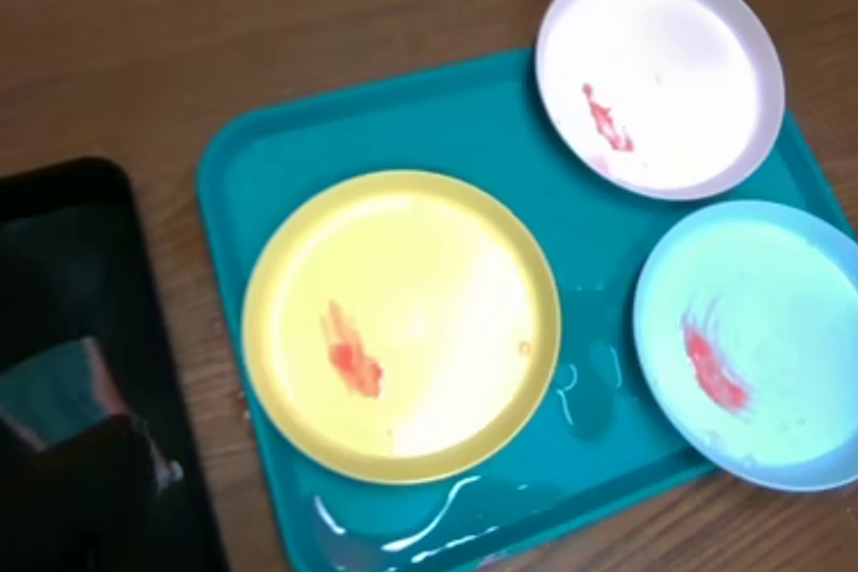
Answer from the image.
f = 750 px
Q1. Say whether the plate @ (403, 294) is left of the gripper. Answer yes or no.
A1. Yes.

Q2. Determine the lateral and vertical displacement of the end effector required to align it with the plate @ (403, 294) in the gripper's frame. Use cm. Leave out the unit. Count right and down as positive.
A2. [-7.0, 18.8]

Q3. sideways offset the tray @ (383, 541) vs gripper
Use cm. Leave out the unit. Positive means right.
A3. -7.4

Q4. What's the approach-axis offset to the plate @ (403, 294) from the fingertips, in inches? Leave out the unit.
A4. 12.5

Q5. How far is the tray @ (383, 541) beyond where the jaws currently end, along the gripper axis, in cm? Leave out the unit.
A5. 21.4

